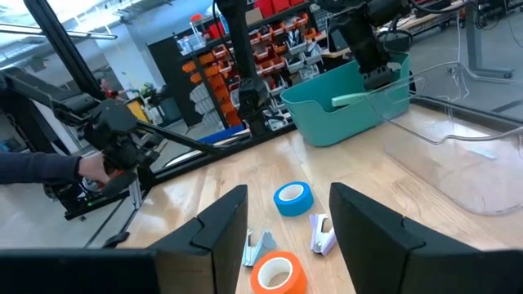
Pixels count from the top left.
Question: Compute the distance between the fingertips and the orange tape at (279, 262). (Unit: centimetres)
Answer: 24.4 cm.

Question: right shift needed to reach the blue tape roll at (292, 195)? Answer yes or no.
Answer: Yes.

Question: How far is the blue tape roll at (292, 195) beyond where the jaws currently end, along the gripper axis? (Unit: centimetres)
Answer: 30.1 cm.

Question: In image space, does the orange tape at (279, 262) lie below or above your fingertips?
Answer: Below.

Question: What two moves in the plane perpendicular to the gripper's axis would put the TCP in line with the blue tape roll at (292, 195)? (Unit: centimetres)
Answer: Right 4.0 cm, then down 17.8 cm.

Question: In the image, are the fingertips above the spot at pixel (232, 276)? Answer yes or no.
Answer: Yes.

